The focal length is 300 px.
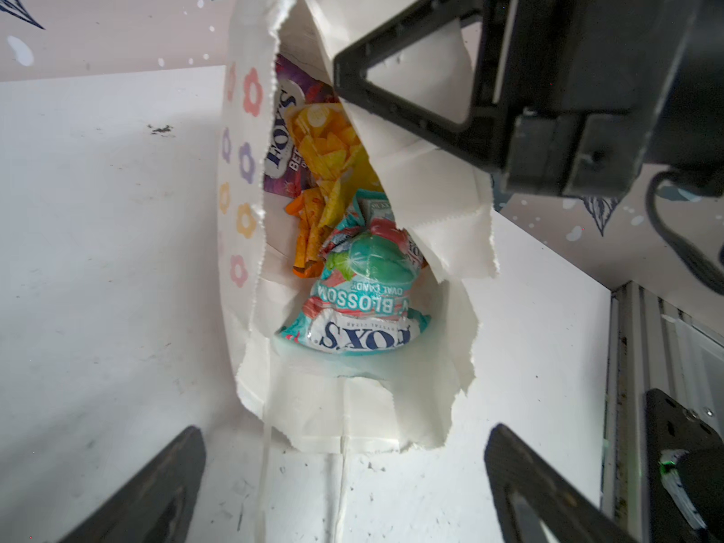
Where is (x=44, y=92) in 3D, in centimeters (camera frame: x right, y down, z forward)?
(-37.5, -19.7, 33.2)

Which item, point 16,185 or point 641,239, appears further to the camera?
point 641,239

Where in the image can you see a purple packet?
[281, 145]

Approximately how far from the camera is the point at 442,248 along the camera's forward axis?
159mm

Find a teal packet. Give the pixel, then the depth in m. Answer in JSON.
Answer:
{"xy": [357, 291], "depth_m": 0.226}

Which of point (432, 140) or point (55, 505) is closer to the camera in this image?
point (432, 140)

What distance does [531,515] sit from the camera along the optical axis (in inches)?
3.28

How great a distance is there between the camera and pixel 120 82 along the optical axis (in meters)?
0.39

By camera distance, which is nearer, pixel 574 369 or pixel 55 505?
pixel 55 505

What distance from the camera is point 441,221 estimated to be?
5.92 inches

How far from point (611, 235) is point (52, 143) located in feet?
2.43

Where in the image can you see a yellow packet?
[329,140]

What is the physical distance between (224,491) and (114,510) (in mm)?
146

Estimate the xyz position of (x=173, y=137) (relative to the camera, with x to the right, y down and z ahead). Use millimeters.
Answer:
(-234, -154, 359)

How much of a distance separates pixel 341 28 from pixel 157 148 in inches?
12.37

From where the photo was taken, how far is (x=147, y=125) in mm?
357

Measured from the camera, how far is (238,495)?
18.2 cm

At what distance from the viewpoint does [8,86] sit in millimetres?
319

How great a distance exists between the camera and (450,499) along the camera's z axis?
0.732 ft

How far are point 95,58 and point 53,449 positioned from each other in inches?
18.51

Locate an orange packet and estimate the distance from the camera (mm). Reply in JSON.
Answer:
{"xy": [302, 240], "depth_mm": 288}
